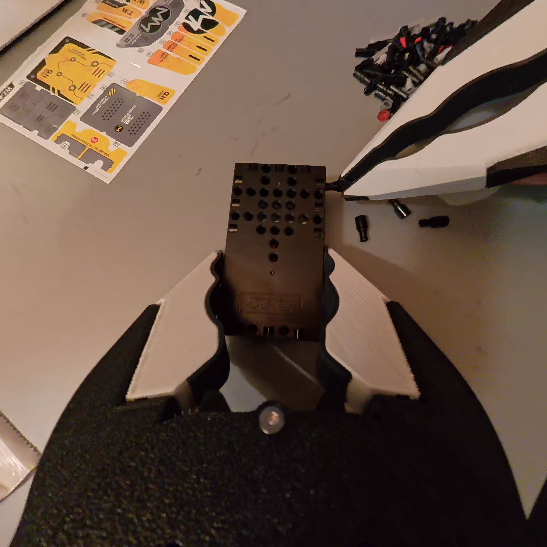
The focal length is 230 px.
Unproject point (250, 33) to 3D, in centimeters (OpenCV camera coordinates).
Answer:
(-1.9, -20.3, 19.5)

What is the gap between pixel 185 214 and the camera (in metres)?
0.162

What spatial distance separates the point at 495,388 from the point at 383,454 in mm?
146

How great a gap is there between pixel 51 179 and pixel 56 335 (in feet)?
0.369

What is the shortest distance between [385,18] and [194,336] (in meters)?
0.295

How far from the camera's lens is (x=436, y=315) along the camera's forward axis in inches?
5.76

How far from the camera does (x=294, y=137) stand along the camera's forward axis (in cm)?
17.4

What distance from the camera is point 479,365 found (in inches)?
5.50

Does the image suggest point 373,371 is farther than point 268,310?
No

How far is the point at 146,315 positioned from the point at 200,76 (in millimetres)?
203

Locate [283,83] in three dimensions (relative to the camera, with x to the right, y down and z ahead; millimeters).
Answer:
(8, -152, 184)

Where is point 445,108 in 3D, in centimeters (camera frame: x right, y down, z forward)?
(8.0, -7.7, 10.7)

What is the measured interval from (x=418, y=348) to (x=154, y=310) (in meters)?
0.093

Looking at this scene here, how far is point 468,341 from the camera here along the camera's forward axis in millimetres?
143

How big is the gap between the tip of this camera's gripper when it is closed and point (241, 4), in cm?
22.9

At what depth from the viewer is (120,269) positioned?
154 mm

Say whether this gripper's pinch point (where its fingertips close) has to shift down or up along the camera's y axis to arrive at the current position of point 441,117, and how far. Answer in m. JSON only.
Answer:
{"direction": "up", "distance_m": 0.060}

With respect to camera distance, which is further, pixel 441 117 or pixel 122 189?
pixel 122 189

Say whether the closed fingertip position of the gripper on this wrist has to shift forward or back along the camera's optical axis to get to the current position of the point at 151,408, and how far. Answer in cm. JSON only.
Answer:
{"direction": "back", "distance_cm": 9.5}

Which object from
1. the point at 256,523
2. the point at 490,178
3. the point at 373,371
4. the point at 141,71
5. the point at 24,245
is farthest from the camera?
the point at 141,71

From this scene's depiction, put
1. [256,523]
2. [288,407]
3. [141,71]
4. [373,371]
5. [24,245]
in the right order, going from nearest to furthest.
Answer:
[256,523]
[373,371]
[288,407]
[24,245]
[141,71]

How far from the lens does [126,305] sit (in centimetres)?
14.9

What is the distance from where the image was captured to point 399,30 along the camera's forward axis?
189 mm

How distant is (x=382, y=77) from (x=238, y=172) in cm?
14.4

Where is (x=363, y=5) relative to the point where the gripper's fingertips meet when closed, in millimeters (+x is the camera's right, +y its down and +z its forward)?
(79, -219, 48)

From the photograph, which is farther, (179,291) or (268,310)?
(268,310)

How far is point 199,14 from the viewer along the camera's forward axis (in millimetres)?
199
